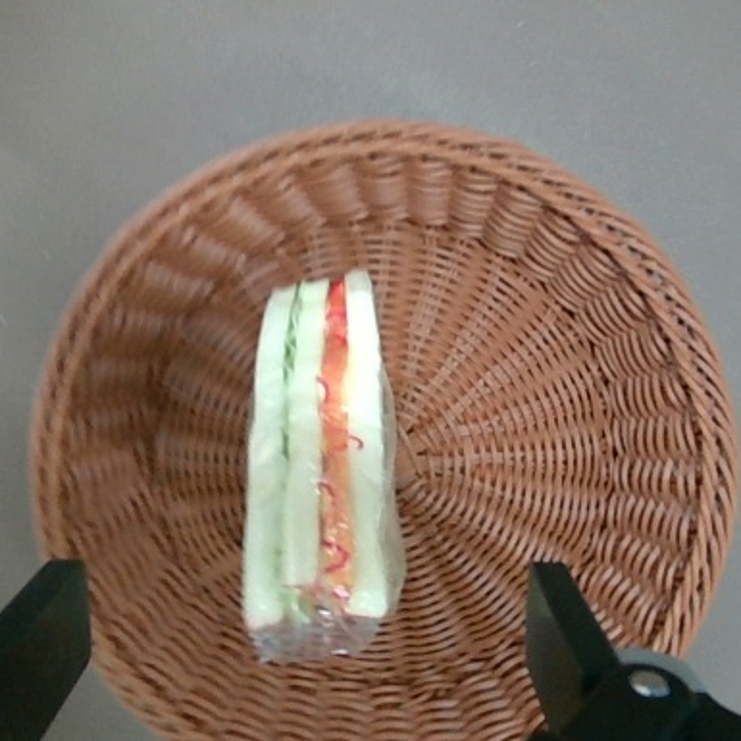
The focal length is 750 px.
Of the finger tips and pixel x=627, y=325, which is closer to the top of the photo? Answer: Pixel x=627, y=325.
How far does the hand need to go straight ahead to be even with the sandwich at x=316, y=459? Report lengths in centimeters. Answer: 10 centimeters.
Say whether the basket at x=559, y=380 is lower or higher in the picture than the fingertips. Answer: Higher.
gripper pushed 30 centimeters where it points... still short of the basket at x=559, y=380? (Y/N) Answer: N.
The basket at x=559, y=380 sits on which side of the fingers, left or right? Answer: Right.
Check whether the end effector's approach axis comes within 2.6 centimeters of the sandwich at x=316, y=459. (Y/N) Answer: Y.
